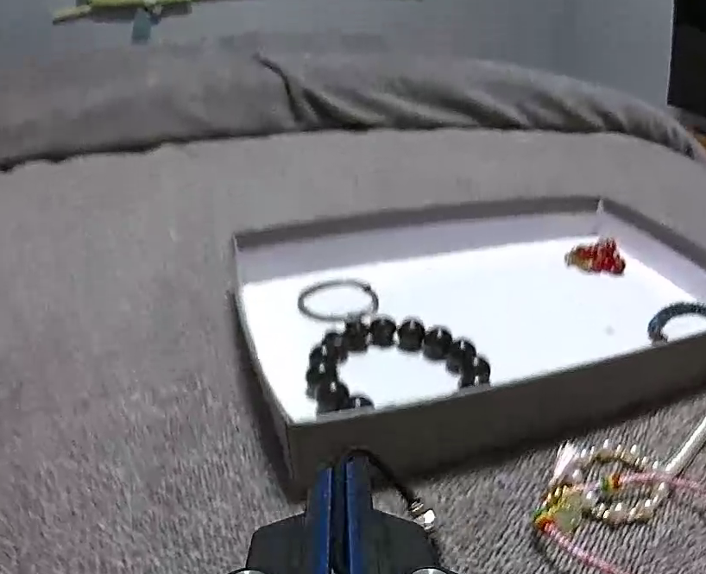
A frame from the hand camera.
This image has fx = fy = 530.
What's the depth of the surface at (x=29, y=220) in this frame, in millimetres? -> approx. 486 mm
Which is closer: the surface at (x=424, y=474), the surface at (x=626, y=167)? -> the surface at (x=424, y=474)
Is the surface at (x=249, y=123) less than 400 mm out from the lens? -> no
Depth reading at the surface at (x=10, y=466), in millimetres? -> approx. 186 mm
Tell me how far into the scene the surface at (x=619, y=186) sits, measured from the camera. Answer in millimetres. -> approx. 557 mm
Estimate how far from the lens the surface at (x=470, y=37) is. Answer in millimetres. -> approx. 2332 mm
